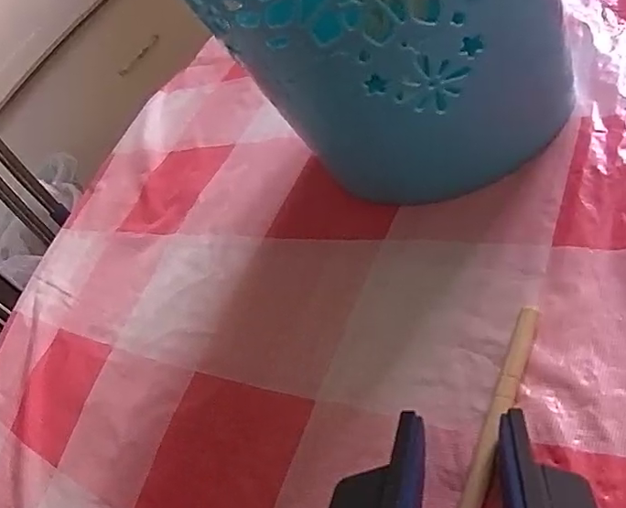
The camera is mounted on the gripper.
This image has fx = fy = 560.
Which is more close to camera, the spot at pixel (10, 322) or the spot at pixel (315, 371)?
The spot at pixel (315, 371)
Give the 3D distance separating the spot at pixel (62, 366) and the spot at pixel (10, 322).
Approx. 0.087m
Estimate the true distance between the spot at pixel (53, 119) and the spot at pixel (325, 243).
Approx. 1.147m
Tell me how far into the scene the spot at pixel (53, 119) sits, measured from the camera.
Approx. 1.140m
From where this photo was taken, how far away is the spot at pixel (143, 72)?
Approx. 1.323m
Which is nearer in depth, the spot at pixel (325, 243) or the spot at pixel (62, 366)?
The spot at pixel (325, 243)
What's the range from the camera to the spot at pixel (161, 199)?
Approx. 0.290m
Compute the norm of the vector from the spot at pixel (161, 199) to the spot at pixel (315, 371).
Approx. 0.158m
